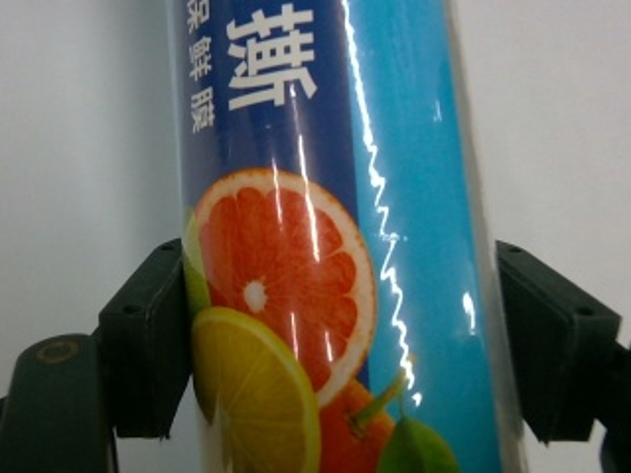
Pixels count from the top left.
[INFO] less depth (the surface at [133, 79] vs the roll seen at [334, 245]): roll seen at [334, 245]
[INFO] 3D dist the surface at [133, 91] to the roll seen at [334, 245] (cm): 12.8
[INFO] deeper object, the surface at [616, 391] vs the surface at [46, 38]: surface at [46, 38]
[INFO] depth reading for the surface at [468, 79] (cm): 20.0
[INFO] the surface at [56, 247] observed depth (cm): 13.1
